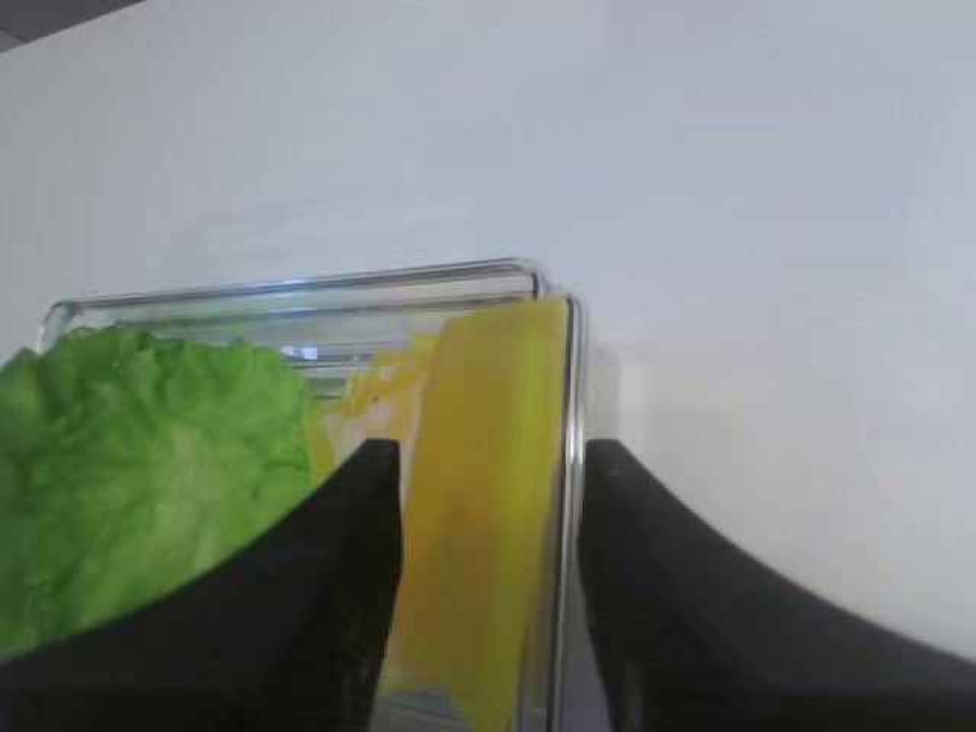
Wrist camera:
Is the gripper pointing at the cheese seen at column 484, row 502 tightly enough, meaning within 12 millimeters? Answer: no
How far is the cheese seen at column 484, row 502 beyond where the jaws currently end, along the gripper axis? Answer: 4.2 centimeters ahead.
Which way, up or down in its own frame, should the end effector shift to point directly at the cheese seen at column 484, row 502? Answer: Move the gripper down.
